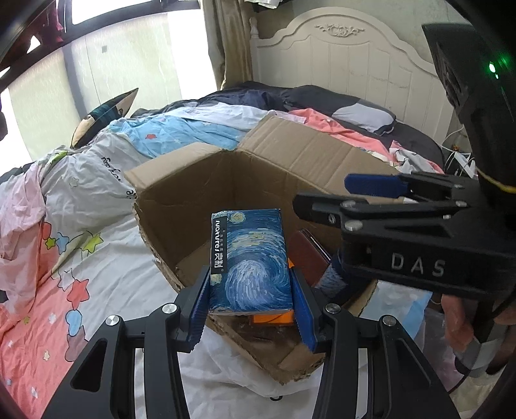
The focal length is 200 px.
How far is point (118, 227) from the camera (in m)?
0.399
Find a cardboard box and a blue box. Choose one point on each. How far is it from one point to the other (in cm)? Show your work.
Cardboard box: at (283, 157), depth ≈ 23.3 cm
Blue box: at (250, 281), depth ≈ 10.1 cm
Offset across the image ≈ 11.7 cm
Depth offset = 23.3 - 10.1 = 13.2 cm
Straight-line distance = √(offset across the image² + depth offset²) = √(11.7² + 13.2²) = 17.6 cm
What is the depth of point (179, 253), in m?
0.301
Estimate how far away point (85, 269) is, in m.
0.325
